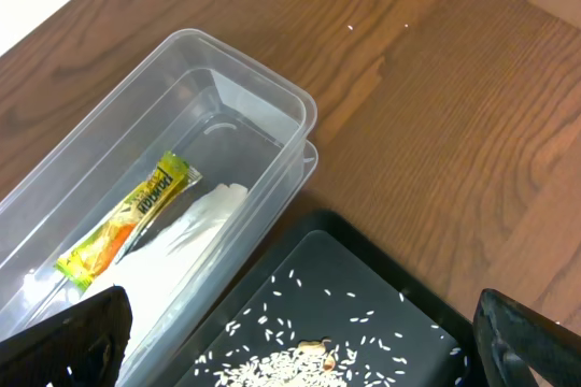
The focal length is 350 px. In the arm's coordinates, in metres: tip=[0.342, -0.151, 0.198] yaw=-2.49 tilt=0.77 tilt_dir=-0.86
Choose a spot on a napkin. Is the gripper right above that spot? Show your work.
Napkin: pixel (184, 258)
Going straight down, the gripper lands at: (314, 317)
Error right in the picture ≈ -0.104 m
Error up in the picture ≈ 0.045 m
Picture right, in the arm's axes = (cos(yaw), sin(yaw)) = (cos(-2.49), sin(-2.49)) = (-0.795, -0.606)
Picture up, in the arm's axes = (-sin(yaw), cos(yaw)) = (0.606, -0.795)
Move = error right × picture right + error up × picture up = -0.104 × (-0.795, -0.606) + 0.045 × (0.606, -0.795) = (0.110, 0.027) m
Goal = tip + move = (0.342, -0.151) + (0.110, 0.027) = (0.452, -0.124) m
Length of the move = √(0.110² + 0.027²) = 0.113 m
Lined up (within 0.02 m)? 0.113 ≥ 0.02, so no
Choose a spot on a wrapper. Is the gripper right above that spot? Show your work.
Wrapper: pixel (130, 219)
Going straight down, the gripper lands at: (314, 317)
Error right in the picture ≈ -0.153 m
Error up in the picture ≈ 0.076 m
Picture right, in the arm's axes = (cos(yaw), sin(yaw)) = (cos(-2.49), sin(-2.49)) = (-0.795, -0.606)
Picture up, in the arm's axes = (-sin(yaw), cos(yaw)) = (0.606, -0.795)
Move = error right × picture right + error up × picture up = -0.153 × (-0.795, -0.606) + 0.076 × (0.606, -0.795) = (0.168, 0.032) m
Goal = tip + move = (0.342, -0.151) + (0.168, 0.032) = (0.510, -0.119) m
Length of the move = √(0.168² + 0.032²) = 0.171 m
Lined up (within 0.02 m)? 0.171 ≥ 0.02, so no
